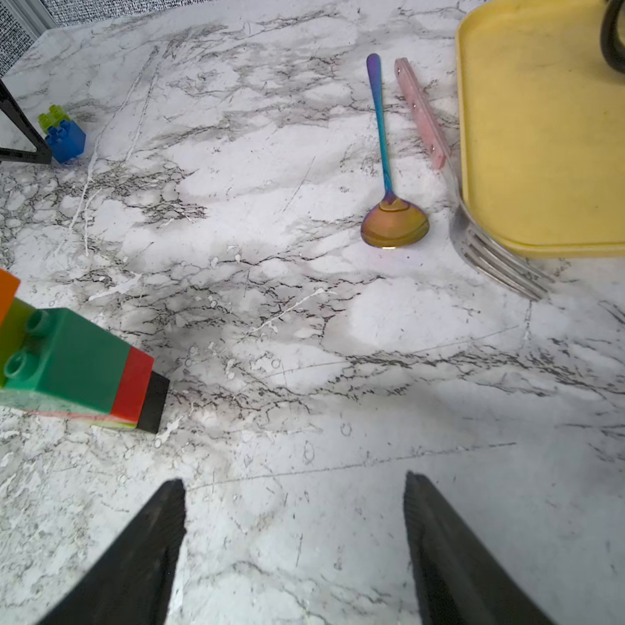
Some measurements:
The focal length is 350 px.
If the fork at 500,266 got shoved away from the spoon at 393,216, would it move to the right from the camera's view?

yes

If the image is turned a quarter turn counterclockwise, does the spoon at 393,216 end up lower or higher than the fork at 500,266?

lower

